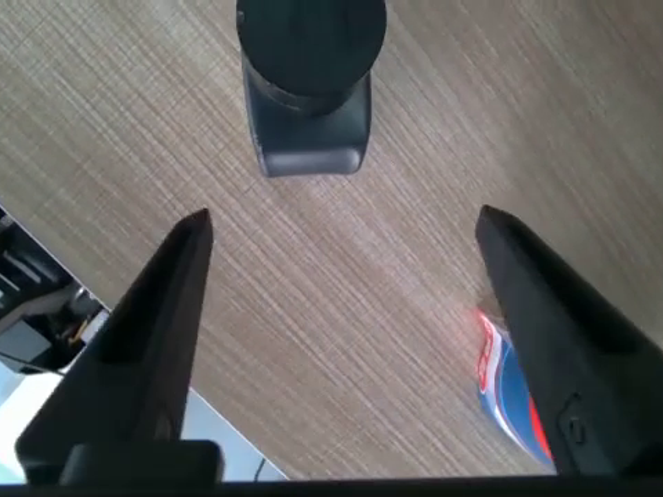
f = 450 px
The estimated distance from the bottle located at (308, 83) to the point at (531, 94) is 17.0 centimetres.
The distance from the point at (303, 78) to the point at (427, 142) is 14.1 centimetres.
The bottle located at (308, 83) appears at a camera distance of 9.5 centimetres.
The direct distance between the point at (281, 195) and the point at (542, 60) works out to 14.2 centimetres.
